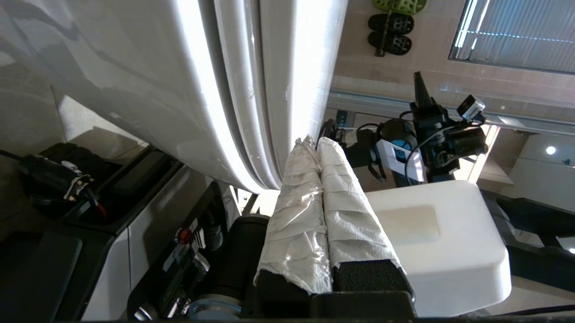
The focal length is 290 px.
Input: i need the depth for the spot at column 135, row 300
Give it in meters.
Output: 0.40
Input: distance from camera to the spot at column 516, row 162, in meters?
Output: 2.49
Input: From the camera's point of view, is the spot at column 506, row 75 or the spot at column 357, row 94 farther away?
Output: spot at column 506, row 75
Input: Looking at this photo, what's the depth of the spot at column 434, row 49, in meters?
Output: 1.63
Input: How far is the spot at column 402, row 29 away from the spot at column 434, row 49, in meters?
Output: 0.21
Input: How much distance separates the camera from the spot at column 402, row 29, in meters?
Output: 1.60
Input: Measure the spot at column 516, row 162 to the spot at column 357, row 94, straight line. Give it in meters.
Output: 2.06
